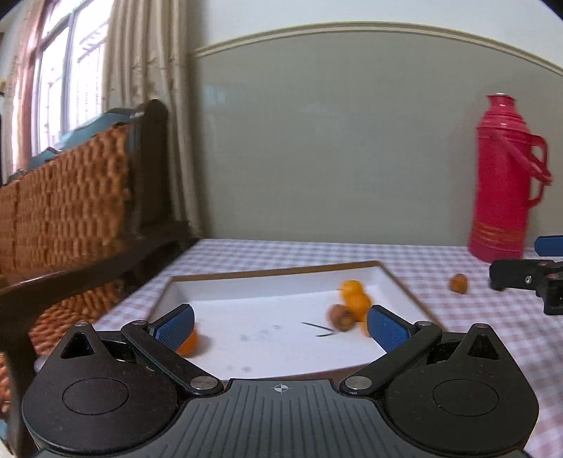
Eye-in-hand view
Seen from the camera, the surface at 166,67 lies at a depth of 55 centimeters.
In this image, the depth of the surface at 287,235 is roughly 68 centimeters.
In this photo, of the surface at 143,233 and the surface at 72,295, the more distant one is the surface at 143,233.
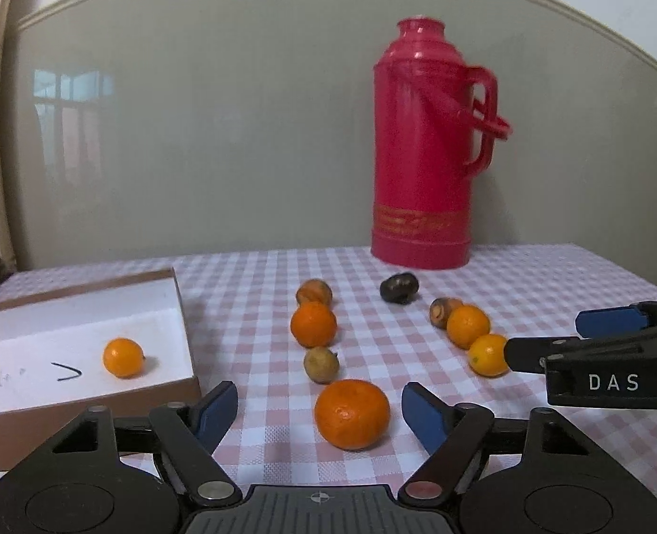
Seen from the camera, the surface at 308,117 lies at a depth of 54 centimeters.
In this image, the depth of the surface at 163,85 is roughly 49 centimeters.
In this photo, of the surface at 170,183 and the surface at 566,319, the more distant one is the surface at 170,183.
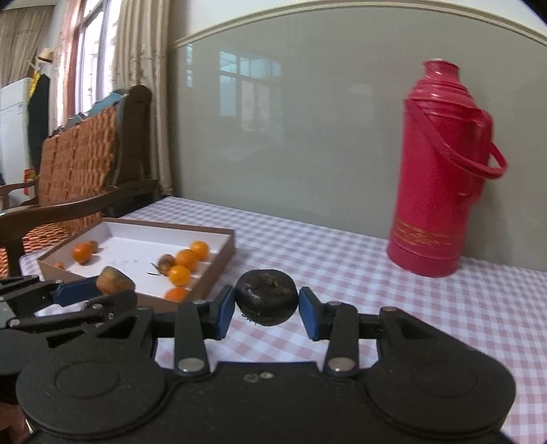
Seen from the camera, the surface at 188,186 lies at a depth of 82 centimeters.
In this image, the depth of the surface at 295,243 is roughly 49 centimeters.
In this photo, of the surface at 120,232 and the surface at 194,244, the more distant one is the surface at 120,232.
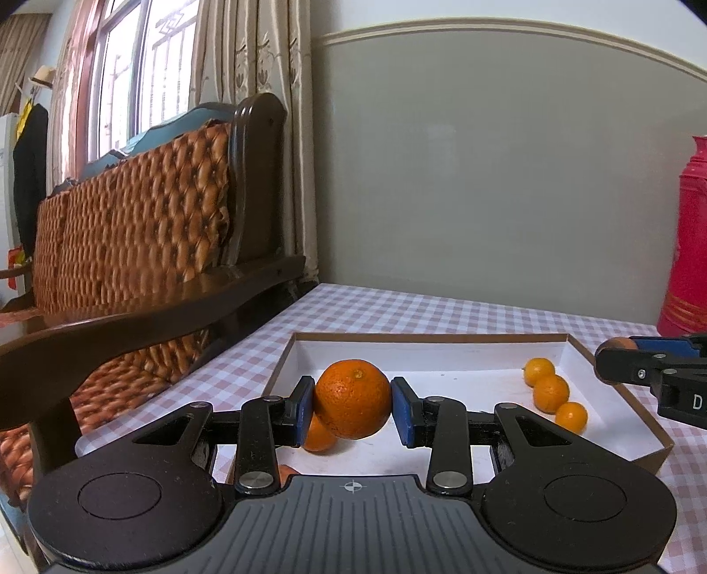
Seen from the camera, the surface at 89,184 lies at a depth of 76 centimeters.
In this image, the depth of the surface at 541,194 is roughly 49 centimeters.
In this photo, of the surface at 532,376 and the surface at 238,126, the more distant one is the surface at 238,126.
